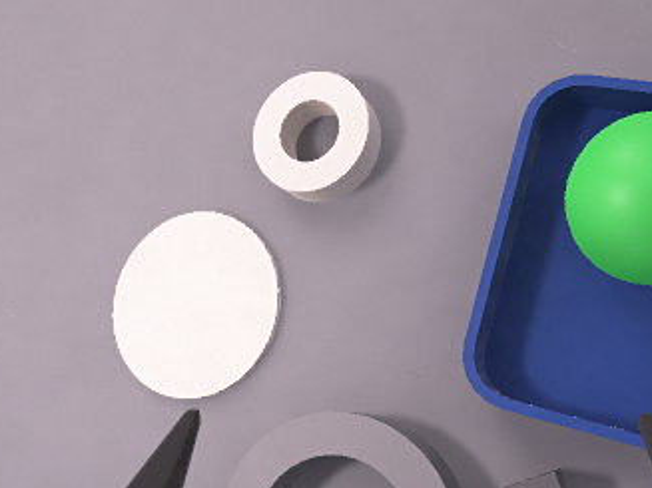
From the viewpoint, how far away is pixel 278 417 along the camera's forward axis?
358mm

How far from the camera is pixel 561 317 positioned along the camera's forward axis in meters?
0.313

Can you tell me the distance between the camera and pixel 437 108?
0.363m

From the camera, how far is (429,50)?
37.2cm

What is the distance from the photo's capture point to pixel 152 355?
389mm

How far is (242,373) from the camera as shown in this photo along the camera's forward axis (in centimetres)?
36.6

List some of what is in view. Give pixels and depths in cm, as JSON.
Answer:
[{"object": "coaster", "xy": [196, 305], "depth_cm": 38.6}]
